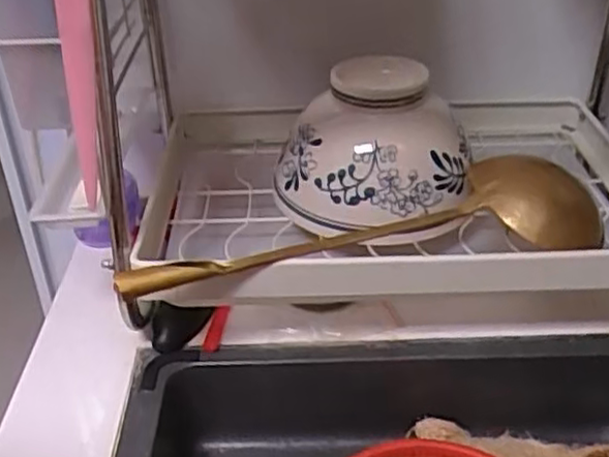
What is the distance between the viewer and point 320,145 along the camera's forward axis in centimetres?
51.1

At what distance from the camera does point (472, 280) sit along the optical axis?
1.556 feet

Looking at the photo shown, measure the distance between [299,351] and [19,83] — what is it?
268mm

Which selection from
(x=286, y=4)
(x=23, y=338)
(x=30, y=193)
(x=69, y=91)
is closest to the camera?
(x=69, y=91)

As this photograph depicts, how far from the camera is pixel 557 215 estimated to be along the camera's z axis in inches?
19.17

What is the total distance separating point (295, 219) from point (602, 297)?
241 millimetres

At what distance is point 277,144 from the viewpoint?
61.9 centimetres

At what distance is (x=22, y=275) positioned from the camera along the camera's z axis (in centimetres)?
181.5

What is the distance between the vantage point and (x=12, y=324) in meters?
1.903

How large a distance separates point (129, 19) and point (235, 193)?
0.522ft

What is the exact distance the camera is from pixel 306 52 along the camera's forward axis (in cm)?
63.0

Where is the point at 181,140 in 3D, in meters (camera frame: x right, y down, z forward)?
(-0.110, -0.079, 0.625)

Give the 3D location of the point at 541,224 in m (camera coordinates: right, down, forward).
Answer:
(0.165, -0.003, 0.498)

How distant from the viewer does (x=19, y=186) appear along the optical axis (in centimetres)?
65.0

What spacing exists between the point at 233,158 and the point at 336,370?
21.0 cm

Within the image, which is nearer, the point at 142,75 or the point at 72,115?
the point at 72,115

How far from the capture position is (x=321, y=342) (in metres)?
0.536

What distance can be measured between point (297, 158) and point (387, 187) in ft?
0.238

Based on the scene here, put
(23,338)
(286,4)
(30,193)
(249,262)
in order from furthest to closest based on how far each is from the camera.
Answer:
(23,338), (30,193), (286,4), (249,262)

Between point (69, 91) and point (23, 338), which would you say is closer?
point (69, 91)

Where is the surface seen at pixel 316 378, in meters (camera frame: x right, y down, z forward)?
(0.009, 0.113, 0.531)

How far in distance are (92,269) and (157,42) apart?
0.208 metres

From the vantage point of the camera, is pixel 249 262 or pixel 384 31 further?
pixel 384 31
